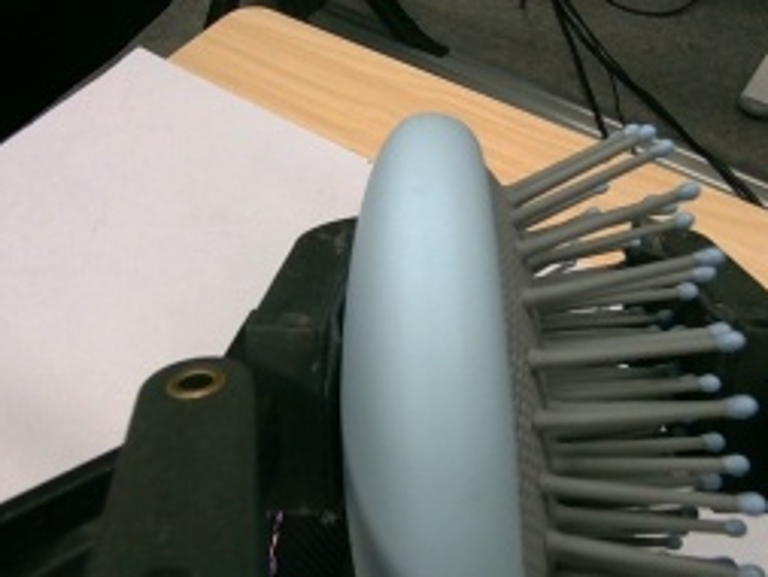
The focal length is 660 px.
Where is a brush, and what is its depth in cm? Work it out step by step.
Location: (544, 466)
Endpoints: (344, 353), (736, 353)
Span in pixels = 736 − 344 = 392 px
Real span ≈ 4.5 cm
Depth = focal length × real span / span in pixels = 660 × 4.5 / 392 = 7.6 cm
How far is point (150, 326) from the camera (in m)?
0.316
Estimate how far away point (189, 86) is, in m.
0.421
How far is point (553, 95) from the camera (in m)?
1.311
